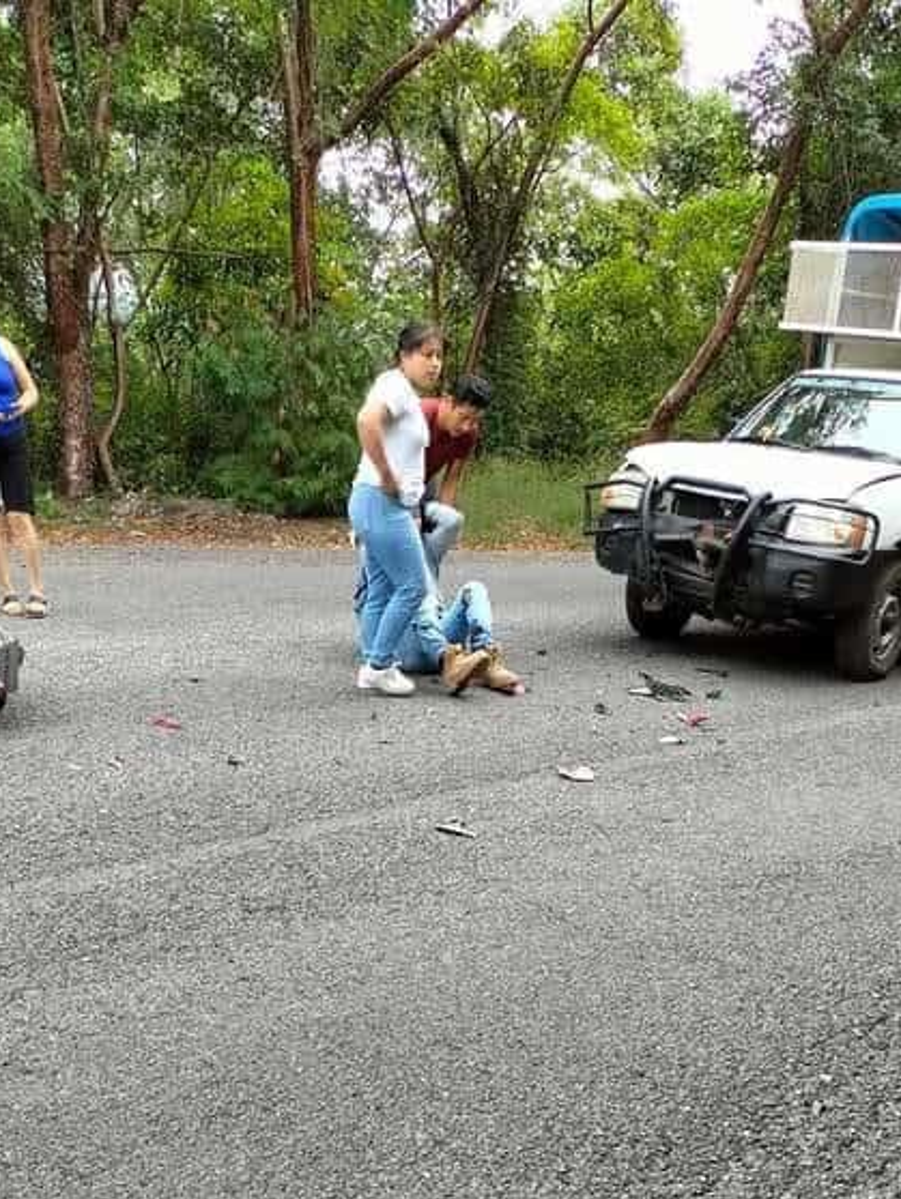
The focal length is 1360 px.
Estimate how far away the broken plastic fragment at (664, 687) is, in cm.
777.7
